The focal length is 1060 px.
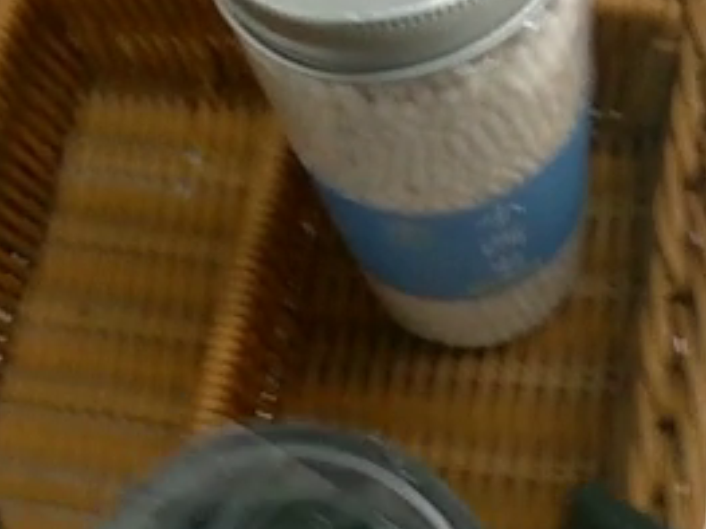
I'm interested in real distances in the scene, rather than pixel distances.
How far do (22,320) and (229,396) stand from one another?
3.59 inches

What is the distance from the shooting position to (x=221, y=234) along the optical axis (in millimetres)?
302

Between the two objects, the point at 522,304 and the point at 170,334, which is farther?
the point at 170,334

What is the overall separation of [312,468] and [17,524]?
6.84 inches

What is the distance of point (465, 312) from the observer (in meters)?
0.25

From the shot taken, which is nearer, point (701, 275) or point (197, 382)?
point (701, 275)

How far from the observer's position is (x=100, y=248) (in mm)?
306

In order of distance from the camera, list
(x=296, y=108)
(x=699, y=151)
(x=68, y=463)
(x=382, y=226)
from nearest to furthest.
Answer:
1. (x=296, y=108)
2. (x=382, y=226)
3. (x=699, y=151)
4. (x=68, y=463)

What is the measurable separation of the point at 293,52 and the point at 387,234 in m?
0.06

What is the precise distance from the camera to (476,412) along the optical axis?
0.27m

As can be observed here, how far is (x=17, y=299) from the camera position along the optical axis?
300 mm

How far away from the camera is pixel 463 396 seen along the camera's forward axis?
276 mm

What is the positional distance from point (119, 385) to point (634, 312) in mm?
140

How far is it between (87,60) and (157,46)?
1.00 inches

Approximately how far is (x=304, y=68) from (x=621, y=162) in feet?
0.50

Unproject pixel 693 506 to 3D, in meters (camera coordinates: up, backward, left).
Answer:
(-0.048, -0.209, -0.068)

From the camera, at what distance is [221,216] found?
11.98 inches

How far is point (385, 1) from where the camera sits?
145mm

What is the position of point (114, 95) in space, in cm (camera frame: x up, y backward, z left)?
(5.0, -32.3, 7.2)

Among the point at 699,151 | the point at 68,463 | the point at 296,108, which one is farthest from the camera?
the point at 68,463

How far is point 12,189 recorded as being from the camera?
29.1cm

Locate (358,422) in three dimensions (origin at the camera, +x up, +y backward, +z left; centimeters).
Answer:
(-4.2, -27.6, -0.1)

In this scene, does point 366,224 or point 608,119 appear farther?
point 608,119
